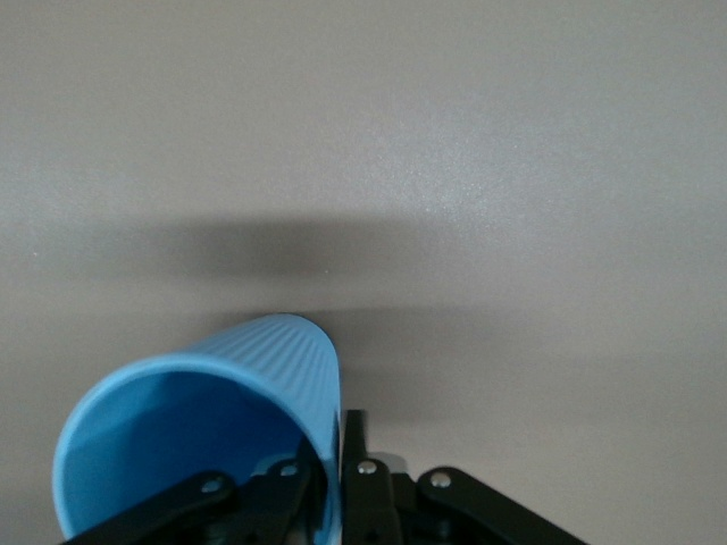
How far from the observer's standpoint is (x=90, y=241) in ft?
0.736

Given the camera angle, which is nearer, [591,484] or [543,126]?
[543,126]

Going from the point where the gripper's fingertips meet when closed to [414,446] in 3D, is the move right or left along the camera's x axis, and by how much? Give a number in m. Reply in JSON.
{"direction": "right", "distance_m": 0.036}

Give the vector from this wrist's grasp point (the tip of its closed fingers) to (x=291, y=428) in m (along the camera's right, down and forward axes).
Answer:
(-0.027, 0.018, 0.057)

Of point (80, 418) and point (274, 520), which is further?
point (80, 418)

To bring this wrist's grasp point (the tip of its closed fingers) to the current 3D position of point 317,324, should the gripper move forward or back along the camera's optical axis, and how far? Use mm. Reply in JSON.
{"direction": "forward", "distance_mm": 64}

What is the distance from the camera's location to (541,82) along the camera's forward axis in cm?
20.9

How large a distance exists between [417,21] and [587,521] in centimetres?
27.6

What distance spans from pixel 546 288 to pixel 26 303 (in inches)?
10.67

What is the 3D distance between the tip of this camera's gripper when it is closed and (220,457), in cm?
5.9

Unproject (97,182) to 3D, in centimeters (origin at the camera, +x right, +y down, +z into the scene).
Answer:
(-13.6, -4.7, 22.0)

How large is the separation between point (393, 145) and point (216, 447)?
0.526 feet

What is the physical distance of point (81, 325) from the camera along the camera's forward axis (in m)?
0.231

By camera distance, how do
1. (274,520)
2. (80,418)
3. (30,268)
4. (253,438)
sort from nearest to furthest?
(274,520) < (80,418) < (253,438) < (30,268)

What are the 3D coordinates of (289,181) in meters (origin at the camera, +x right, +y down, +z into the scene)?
(-0.038, -0.046, 0.218)

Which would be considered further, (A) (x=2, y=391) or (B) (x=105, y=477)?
(A) (x=2, y=391)

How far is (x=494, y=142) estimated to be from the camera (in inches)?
8.41

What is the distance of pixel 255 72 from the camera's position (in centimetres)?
21.2

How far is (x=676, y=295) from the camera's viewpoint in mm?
222

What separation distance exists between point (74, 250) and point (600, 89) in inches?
10.81

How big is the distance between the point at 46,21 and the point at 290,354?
0.204 m

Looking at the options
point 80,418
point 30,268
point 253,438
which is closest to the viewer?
point 80,418

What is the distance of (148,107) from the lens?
21.5cm

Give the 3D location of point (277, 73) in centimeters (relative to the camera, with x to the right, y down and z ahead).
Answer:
(-4.3, -9.7, 21.1)

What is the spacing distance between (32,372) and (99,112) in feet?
0.468

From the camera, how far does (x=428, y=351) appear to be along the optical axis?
228mm

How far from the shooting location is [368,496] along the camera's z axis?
103mm
